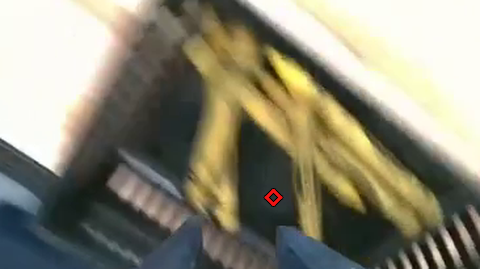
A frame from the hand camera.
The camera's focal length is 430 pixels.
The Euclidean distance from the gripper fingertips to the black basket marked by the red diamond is 9 centimeters.
